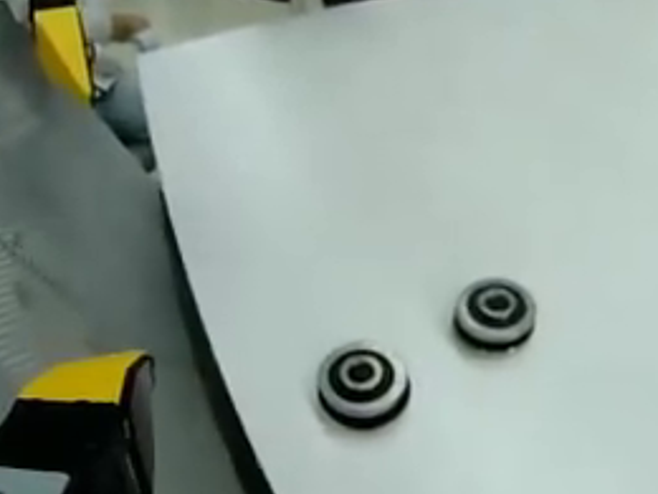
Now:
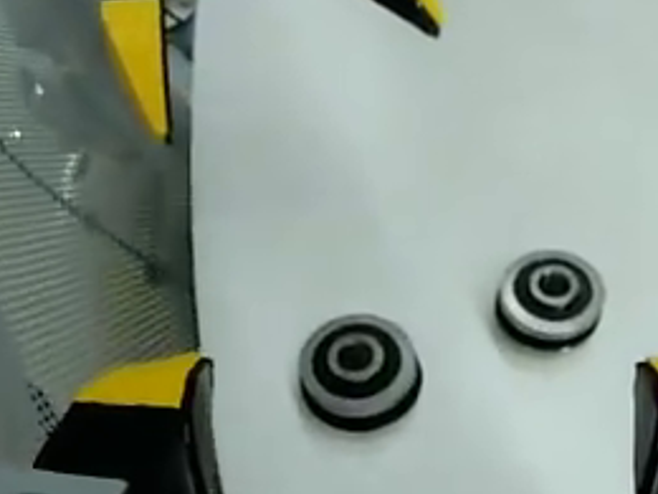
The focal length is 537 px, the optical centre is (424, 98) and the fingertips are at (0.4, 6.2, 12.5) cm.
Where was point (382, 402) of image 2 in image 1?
[384, 404]
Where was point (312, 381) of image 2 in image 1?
[329, 391]
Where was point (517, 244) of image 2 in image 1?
[461, 271]
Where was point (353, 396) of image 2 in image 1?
[361, 401]
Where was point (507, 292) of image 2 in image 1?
[462, 311]
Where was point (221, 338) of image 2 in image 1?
[236, 362]
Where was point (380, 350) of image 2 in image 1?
[379, 367]
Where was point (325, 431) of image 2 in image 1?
[340, 430]
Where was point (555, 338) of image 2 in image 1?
[503, 341]
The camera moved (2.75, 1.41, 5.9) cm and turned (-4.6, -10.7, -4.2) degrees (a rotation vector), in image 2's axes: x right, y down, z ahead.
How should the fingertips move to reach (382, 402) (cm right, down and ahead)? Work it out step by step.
Same point in image 1: (384, 404)
Lens distortion: large, but it mostly cancels out here
Corrected for the turn = (384, 404) rotated by (4.6, 10.7, 4.2) degrees = (464, 349)
Shift in x = 464 - 382 = 82 px
Pixels from centre = 464 - 424 = 40 px
Depth = (focal length * move right - pixels from centre * move ahead) / shift = (537 * 2.75 - 40 * 5.9) / 82 = (1476.75 - 236) / 82 = 1240.75 / 82 = 15.1 cm
Right of the camera ~ -1.3 cm
Down from the camera ~ 9.7 cm
Offset = (right, down, depth) - fingertips = (-1.3, 9.7, 15.1) - (0.4, 6.2, 12.5) = (-1.7, 3.5, 2.6) cm
Is that point where the fingertips would close? no
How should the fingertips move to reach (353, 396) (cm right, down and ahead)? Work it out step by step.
Same point in image 1: (361, 401)
Lens distortion: large, but it mostly cancels out here
Corrected for the turn = (361, 401) rotated by (4.6, 10.7, 4.2) degrees = (443, 343)
Shift in x = 443 - 353 = 90 px
Pixels from centre = 443 - 424 = 19 px
Depth = (focal length * move right - pixels from centre * move ahead) / shift = (537 * 2.75 - 19 * 5.9) / 90 = (1476.75 - 112.1) / 90 = 1364.65 / 90 = 15.2 cm
Right of the camera ~ -2.3 cm
Down from the camera ~ 9.5 cm
Offset = (right, down, depth) - fingertips = (-2.3, 9.5, 15.2) - (0.4, 6.2, 12.5) = (-2.7, 3.3, 2.7) cm
Is that point where the fingertips would close? no
